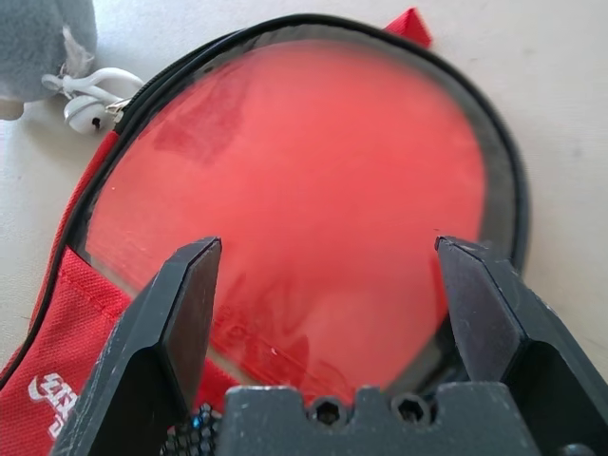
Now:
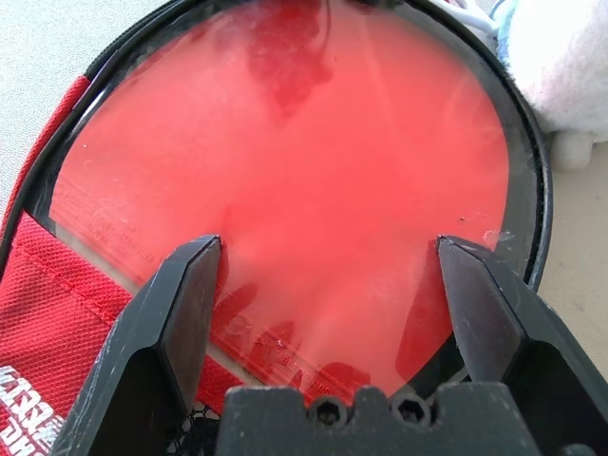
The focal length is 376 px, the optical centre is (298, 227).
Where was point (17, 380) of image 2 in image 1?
[61, 385]
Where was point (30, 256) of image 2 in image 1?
[72, 283]
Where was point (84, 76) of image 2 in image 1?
[113, 131]
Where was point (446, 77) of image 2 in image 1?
[426, 107]
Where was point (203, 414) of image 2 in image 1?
[209, 414]
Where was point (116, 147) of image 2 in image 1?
[140, 188]
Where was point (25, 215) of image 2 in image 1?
[67, 249]
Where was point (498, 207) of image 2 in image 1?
[477, 223]
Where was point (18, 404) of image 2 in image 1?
[62, 404]
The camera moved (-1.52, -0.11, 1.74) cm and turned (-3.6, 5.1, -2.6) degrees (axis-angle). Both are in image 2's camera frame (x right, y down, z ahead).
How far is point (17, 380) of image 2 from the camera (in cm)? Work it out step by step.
In image 1: (61, 385)
Lens distortion: small
With the camera's turn undone = (61, 385) rotated by (3.6, -5.1, 2.6) degrees = (11, 355)
Shift in y = 355 − 380 = -25 px
Pixels from centre = 355 − 227 = 128 px
Depth = (focal length × move down − pixels from centre × move ahead) / shift = (376 × (-0.11) − 128 × 1.74) / (-25) = (-41.36 − 222.72) / (-25) = -264.08 / (-25) = 10.6 cm
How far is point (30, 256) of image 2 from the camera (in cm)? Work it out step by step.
In image 1: (72, 283)
Lens distortion: small
With the camera's turn undone = (72, 283) rotated by (3.6, -5.1, 2.6) degrees = (24, 250)
Shift in x = 24 − 30 = -6 px, too small to triangulate
Depth by eye ≈ 12.3 cm
